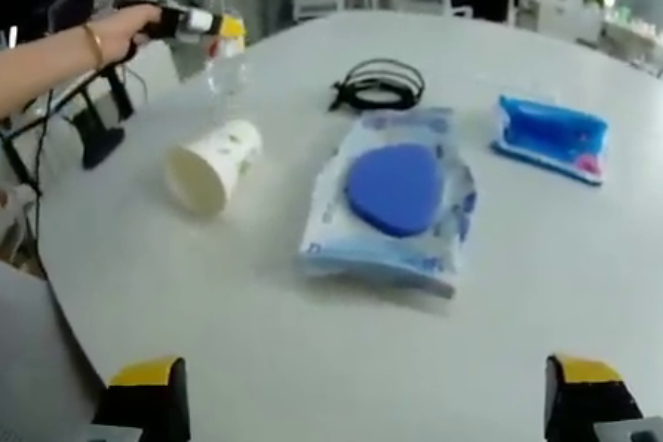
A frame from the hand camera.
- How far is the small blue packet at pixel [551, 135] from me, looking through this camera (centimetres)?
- ~28.7 centimetres
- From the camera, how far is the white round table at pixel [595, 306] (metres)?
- ~0.173 metres
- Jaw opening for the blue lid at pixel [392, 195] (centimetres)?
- ~7.9 centimetres
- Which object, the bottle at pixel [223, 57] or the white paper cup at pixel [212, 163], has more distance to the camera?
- The bottle
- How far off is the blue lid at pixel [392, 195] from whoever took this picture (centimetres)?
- ~24.4 centimetres
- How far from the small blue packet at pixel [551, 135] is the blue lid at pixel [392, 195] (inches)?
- ~7.8 inches
